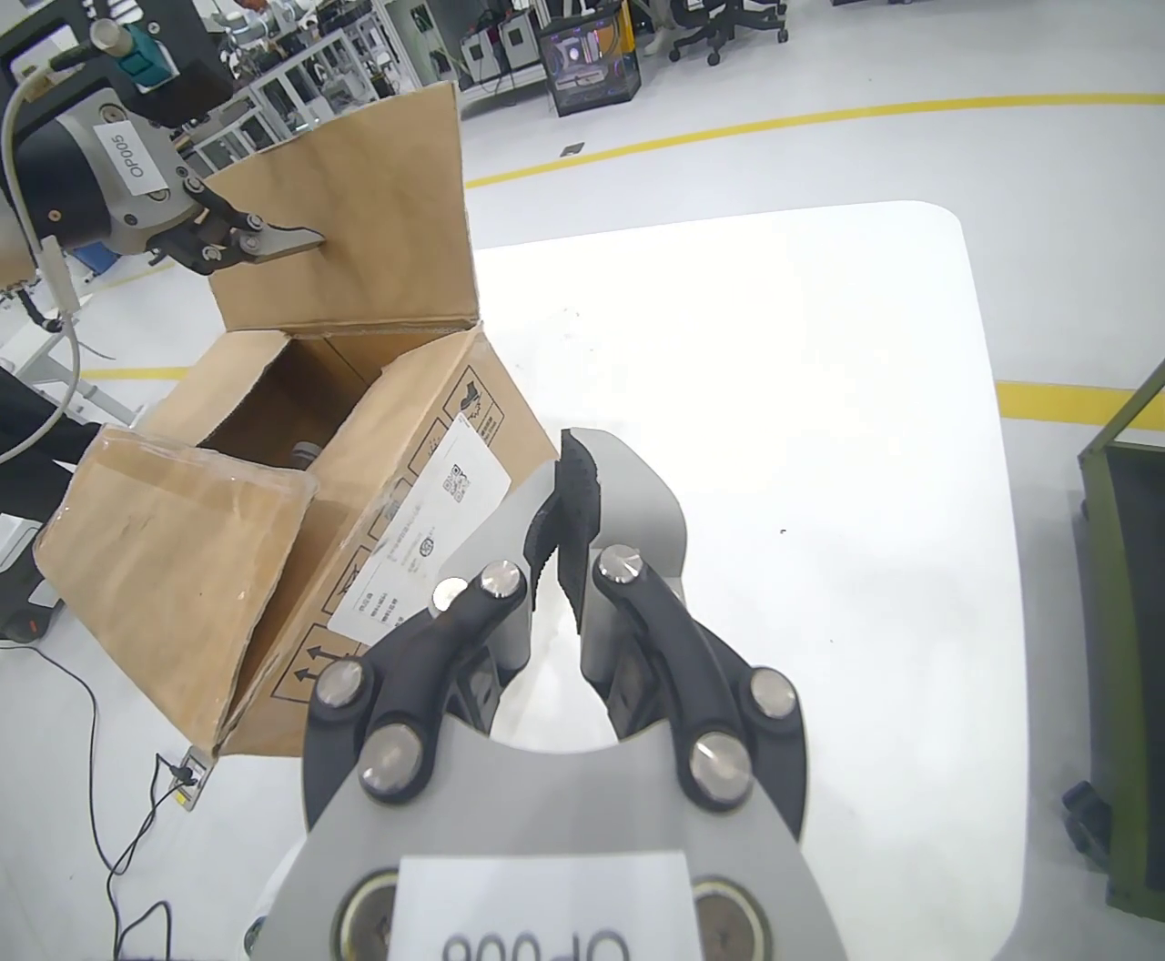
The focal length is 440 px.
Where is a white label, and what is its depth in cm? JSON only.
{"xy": [462, 481], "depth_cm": 28.5}
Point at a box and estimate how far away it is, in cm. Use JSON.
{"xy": [207, 561], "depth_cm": 21.6}
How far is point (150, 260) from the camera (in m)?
4.278
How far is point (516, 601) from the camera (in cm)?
8.3
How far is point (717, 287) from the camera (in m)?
0.434
